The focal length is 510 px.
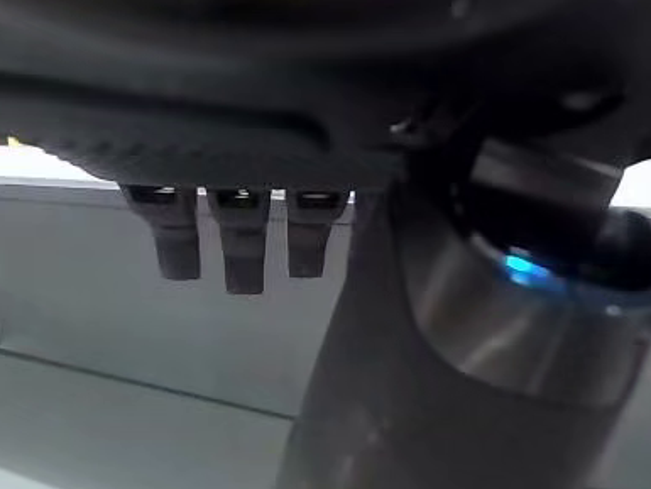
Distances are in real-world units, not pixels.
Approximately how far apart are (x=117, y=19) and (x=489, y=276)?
0.045 meters

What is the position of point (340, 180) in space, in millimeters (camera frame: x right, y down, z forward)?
(2, -9, 77)

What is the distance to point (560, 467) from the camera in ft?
0.212

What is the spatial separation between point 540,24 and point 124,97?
42 millimetres

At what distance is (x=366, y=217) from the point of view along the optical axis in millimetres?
72

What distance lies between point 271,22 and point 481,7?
0.019 meters

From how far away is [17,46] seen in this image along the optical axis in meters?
0.049

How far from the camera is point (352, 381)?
7.0 cm

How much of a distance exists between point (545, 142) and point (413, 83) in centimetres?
1.8

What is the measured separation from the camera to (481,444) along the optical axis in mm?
63

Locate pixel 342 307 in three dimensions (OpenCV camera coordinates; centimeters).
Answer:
(0.2, 0.9, 7.3)

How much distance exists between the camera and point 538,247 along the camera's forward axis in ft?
0.203

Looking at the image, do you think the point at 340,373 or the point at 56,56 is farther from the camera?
the point at 340,373

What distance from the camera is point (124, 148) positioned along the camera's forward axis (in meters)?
0.068

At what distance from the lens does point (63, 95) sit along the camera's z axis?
0.054 m

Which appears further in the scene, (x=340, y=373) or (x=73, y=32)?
(x=340, y=373)

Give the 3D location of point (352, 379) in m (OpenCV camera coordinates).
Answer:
(0.004, 0.019, 0.070)

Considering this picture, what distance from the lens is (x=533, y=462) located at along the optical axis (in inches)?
2.52

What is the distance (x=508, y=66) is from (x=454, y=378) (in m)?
0.035
